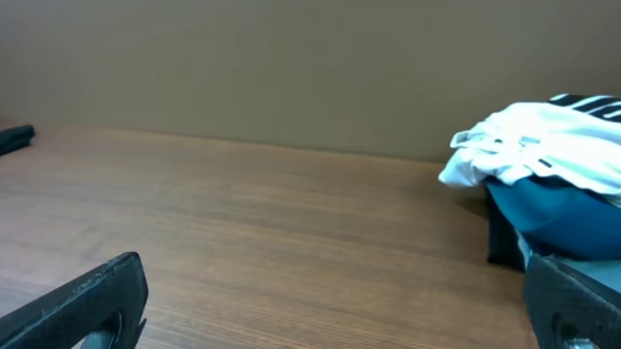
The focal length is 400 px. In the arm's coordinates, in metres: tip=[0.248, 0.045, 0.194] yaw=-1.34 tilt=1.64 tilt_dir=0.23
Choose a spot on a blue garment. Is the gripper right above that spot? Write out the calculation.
Blue garment: pixel (572, 226)
Spot straight below the gripper: below the picture
Offset right in the picture: about 0.184 m
Offset up in the picture: about 0.195 m
Picture right, in the arm's axes = (cos(yaw), sin(yaw)) = (cos(-1.34), sin(-1.34)) = (0.229, -0.973)
Picture up, in the arm's axes = (-sin(yaw), cos(yaw)) = (0.973, 0.229)
Move = offset right * picture right + offset up * picture up = 0.184 * (0.229, -0.973) + 0.195 * (0.973, 0.229) = (0.232, -0.134) m
Target = tip + move = (0.248, 0.045) + (0.232, -0.134) = (0.480, -0.089) m
Distance to move = sqrt(0.232^2 + (-0.134)^2) = 0.268 m
Lined up (within 0.02 m)? 0.268 >= 0.02, so no
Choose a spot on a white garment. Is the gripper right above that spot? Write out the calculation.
White garment: pixel (543, 140)
Spot straight below the gripper: below the picture
Offset right in the picture: about 0.203 m
Offset up in the picture: about 0.301 m
Picture right, in the arm's axes = (cos(yaw), sin(yaw)) = (cos(-1.34), sin(-1.34)) = (0.229, -0.973)
Picture up, in the arm's axes = (-sin(yaw), cos(yaw)) = (0.973, 0.229)
Move = offset right * picture right + offset up * picture up = 0.203 * (0.229, -0.973) + 0.301 * (0.973, 0.229) = (0.339, -0.129) m
Target = tip + move = (0.248, 0.045) + (0.339, -0.129) = (0.587, -0.084) m
Distance to move = sqrt(0.339^2 + (-0.129)^2) = 0.363 m
Lined up (within 0.02 m)? 0.363 >= 0.02, so no
